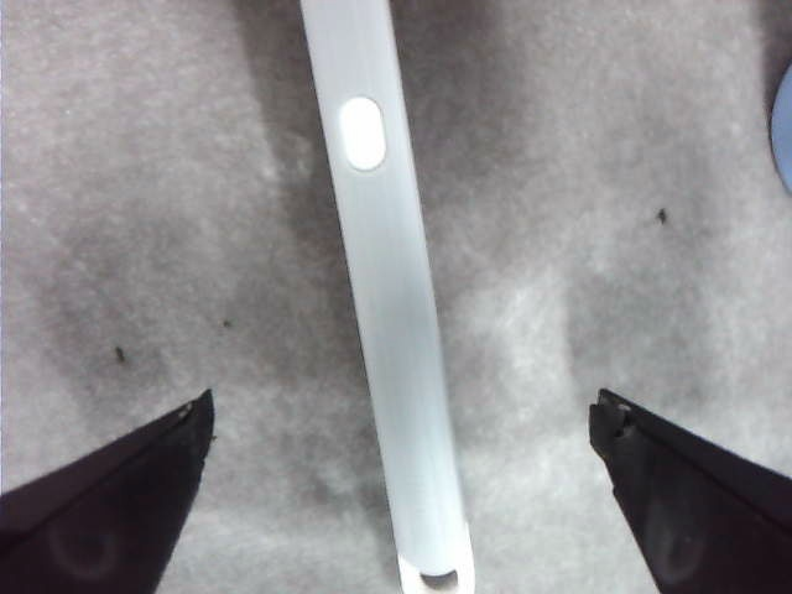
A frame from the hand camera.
[request] Should the gripper go up or down in the onboard camera view so it's aimed squarely at the cup brush @ (385, 311)? Use a full sentence.
[reply] Per the wrist feed, pointing the jaws at the cup brush @ (385, 311) needs a move up.
[request] fingertips to the cup brush @ (385, 311), forward component along the gripper's axis only? Give it in centimeters. Use a full sentence.
[reply] Measured along the approach axis, the fingertips are short of the cup brush @ (385, 311) by 1 cm.
